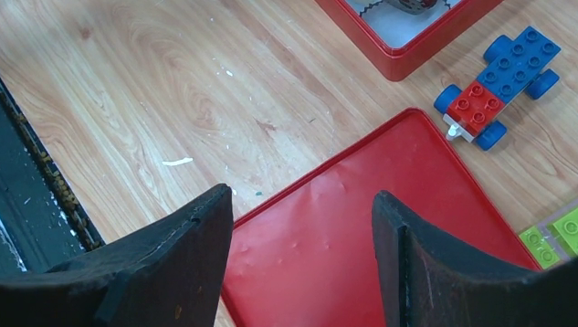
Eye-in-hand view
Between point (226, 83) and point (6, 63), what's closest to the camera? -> point (226, 83)
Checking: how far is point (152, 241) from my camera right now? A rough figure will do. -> about 94mm
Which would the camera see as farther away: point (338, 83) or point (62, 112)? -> point (62, 112)
